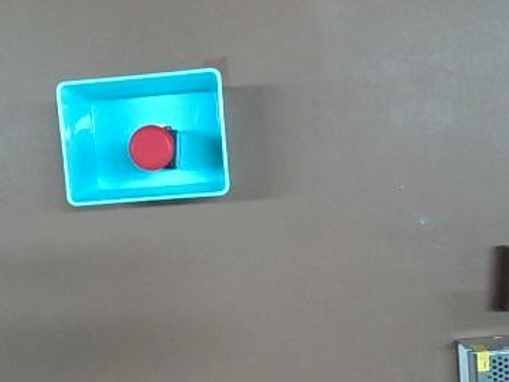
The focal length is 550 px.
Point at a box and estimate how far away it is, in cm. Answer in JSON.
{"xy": [77, 145], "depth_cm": 50.5}
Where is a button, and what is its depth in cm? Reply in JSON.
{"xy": [150, 147], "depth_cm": 46.4}
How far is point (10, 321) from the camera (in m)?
0.573
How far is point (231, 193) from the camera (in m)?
0.543
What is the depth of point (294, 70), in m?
0.527
